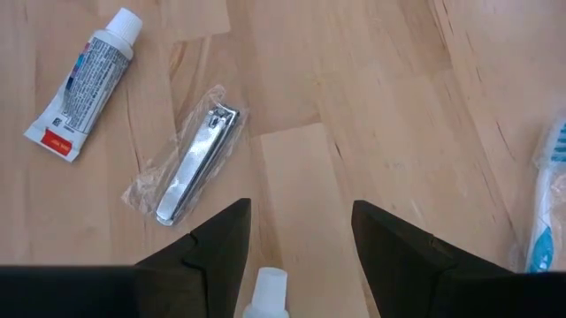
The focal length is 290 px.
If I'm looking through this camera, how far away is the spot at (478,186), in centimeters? about 16.8 centimeters
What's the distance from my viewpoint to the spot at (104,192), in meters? about 0.175 meters
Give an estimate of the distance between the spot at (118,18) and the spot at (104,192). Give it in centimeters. about 11.0 centimeters
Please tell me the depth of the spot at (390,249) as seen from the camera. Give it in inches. about 3.0 inches
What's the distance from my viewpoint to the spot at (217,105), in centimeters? about 17.7 centimeters
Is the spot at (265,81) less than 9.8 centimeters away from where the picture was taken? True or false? false
